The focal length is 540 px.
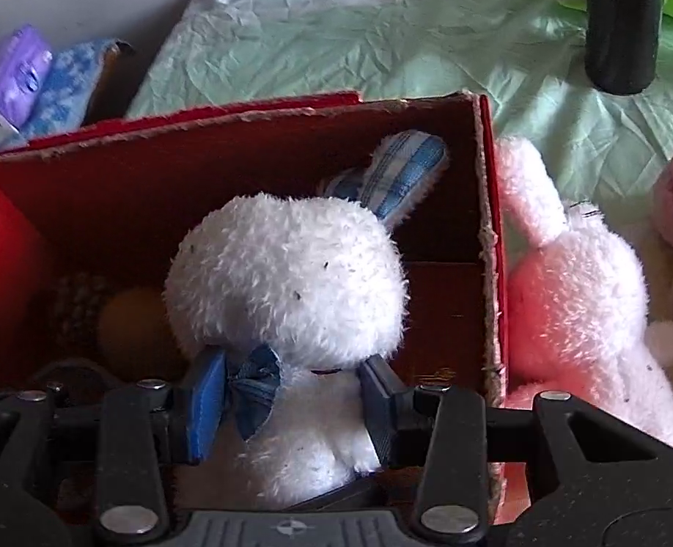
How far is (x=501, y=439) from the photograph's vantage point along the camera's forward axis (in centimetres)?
9.2

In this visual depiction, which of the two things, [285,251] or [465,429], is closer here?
[465,429]

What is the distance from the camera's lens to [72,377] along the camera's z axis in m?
0.269

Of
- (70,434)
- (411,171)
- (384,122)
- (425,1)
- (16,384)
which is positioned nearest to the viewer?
(70,434)

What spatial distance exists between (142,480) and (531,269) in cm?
19.4

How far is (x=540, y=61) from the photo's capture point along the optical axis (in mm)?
380

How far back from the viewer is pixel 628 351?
0.703 ft

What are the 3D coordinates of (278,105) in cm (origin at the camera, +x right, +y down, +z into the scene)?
(-2.4, -7.2, 22.5)

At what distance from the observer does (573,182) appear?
0.319 metres

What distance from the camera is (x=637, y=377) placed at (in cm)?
20.9

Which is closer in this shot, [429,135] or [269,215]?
[269,215]

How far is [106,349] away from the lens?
278 millimetres

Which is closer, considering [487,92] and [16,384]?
[16,384]

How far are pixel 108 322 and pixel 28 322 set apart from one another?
0.298ft

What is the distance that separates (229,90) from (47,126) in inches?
8.40

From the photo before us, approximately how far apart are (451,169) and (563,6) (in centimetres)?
29.4

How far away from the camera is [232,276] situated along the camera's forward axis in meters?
0.135

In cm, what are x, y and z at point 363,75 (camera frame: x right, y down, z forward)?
(2.3, -15.5, 41.4)

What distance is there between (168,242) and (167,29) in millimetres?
471

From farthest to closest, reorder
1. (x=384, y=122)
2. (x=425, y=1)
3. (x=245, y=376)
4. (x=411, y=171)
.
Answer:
(x=425, y=1) → (x=384, y=122) → (x=411, y=171) → (x=245, y=376)

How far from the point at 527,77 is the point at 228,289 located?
33.1cm

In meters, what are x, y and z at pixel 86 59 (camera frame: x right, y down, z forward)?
(-0.293, -0.251, 0.564)

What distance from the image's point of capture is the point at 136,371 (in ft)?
0.907
